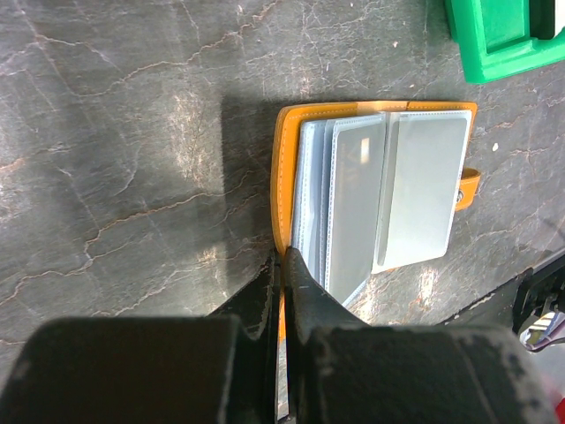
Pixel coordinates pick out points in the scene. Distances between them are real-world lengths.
pixel x=130, y=36–pixel x=175, y=79 distance: 0.019 metres
closer to camera (pixel x=316, y=206 vs pixel x=390, y=273): Pixel x=316, y=206
pixel x=245, y=181 depth estimate: 0.153 metres
depth margin pixel x=334, y=187 over pixel x=130, y=36: 0.030 metres
nearest to cam (pixel x=175, y=79|pixel x=477, y=37): Pixel x=175, y=79
pixel x=245, y=181 distance from pixel x=477, y=37: 0.122 metres
